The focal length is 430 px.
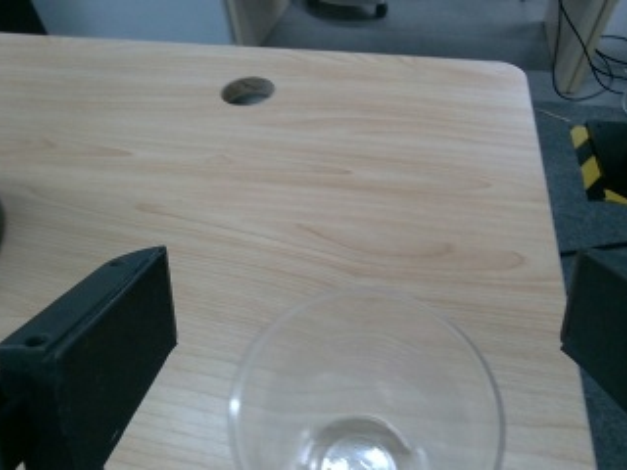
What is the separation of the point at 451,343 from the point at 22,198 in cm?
31.5

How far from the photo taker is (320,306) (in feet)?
0.775

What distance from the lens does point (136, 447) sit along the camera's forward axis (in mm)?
200

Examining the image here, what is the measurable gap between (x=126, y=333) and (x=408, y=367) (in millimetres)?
168

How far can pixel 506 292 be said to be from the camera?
23.7 cm

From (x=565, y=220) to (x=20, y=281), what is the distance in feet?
3.820

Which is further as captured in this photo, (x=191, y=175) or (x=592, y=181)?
(x=592, y=181)

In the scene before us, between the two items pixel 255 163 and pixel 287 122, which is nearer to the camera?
pixel 255 163

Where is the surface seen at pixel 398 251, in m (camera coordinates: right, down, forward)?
(0.053, 0.010, 0.262)

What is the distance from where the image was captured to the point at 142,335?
0.078 metres

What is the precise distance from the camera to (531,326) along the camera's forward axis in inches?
8.78

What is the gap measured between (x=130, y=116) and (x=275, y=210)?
18.5 cm

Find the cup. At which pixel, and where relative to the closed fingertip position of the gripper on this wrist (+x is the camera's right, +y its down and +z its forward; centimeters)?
(367, 390), offset (1.3, 7.0, 9.6)

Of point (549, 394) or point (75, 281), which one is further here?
point (75, 281)

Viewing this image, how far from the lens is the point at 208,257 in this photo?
0.887 feet

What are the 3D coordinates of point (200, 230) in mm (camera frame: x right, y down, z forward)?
(-74, -3, 286)

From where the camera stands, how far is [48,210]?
1.017 feet

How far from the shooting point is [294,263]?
262mm
